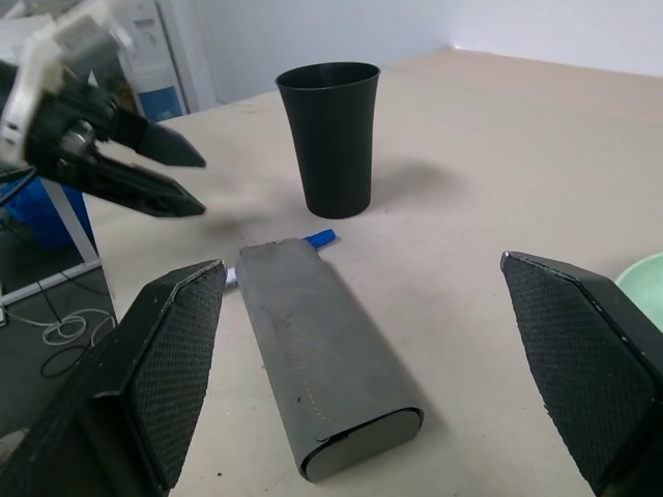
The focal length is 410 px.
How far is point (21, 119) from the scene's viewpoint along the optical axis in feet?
0.738

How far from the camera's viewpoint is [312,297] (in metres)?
0.234

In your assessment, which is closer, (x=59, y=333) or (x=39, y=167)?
(x=39, y=167)

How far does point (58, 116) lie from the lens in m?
0.235

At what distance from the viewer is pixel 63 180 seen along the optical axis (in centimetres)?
24.5

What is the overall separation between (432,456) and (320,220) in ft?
0.726

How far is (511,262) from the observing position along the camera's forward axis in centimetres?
9.9

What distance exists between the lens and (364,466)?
185mm

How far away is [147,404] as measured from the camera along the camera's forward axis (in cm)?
6.1

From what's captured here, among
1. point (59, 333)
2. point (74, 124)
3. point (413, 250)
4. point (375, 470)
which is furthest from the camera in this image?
point (59, 333)

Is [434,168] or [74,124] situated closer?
[74,124]

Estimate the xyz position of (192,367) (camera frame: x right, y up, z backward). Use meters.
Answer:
(-0.026, -0.023, -0.078)

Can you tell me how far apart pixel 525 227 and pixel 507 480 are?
8.03 inches

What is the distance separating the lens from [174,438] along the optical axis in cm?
7.0

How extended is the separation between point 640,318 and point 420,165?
1.244 feet

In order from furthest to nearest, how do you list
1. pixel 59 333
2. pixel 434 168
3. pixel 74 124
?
pixel 59 333 → pixel 434 168 → pixel 74 124

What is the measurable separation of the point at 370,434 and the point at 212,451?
0.267 feet

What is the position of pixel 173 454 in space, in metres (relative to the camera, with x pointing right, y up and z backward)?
(-0.026, -0.035, -0.070)

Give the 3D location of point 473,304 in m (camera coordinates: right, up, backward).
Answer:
(0.094, -0.036, -0.259)

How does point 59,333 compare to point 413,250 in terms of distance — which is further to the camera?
point 59,333

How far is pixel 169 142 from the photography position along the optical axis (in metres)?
0.313

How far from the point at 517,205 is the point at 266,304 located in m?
0.237
